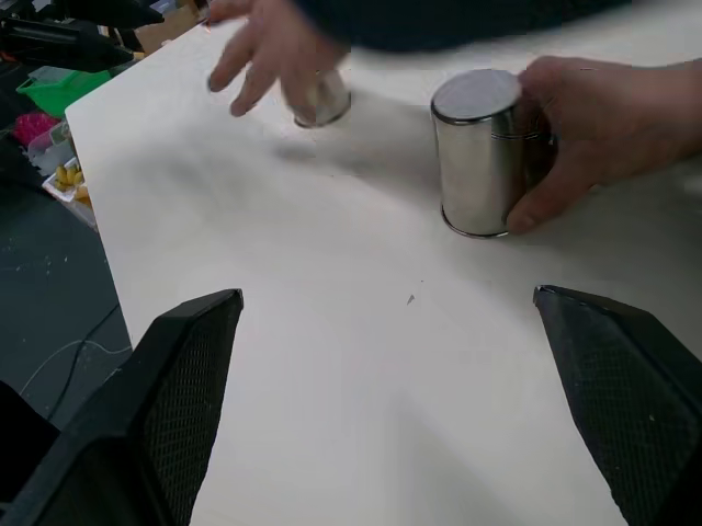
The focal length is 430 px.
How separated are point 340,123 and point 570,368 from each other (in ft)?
1.095

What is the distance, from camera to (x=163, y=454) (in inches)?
2.41

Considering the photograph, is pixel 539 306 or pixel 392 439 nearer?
pixel 539 306

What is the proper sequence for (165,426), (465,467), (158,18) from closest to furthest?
(165,426) < (465,467) < (158,18)

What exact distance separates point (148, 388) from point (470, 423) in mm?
164

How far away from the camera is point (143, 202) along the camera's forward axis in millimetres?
407

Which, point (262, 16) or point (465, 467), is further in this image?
point (262, 16)

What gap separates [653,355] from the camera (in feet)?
0.215

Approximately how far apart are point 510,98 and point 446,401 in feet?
0.482

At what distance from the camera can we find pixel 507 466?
0.174 meters

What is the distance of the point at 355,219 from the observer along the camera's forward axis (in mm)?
305

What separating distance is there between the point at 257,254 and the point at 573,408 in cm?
25.4

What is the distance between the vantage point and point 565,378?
0.295 ft

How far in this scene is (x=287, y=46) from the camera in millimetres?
283

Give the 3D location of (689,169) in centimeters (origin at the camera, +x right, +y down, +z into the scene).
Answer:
(19.7, -5.4, 24.5)

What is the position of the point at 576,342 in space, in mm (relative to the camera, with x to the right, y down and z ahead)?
(46, 16, 85)

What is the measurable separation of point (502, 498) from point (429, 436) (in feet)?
0.125

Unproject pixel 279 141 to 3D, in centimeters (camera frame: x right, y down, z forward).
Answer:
(-6.0, -11.1, 39.6)

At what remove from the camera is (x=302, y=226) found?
0.318 m

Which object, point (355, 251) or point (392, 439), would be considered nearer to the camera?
point (392, 439)

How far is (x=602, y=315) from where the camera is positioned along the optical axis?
7.6 centimetres

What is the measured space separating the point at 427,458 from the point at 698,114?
20.6 cm

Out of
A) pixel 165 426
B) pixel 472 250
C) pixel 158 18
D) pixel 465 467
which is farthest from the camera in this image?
pixel 158 18
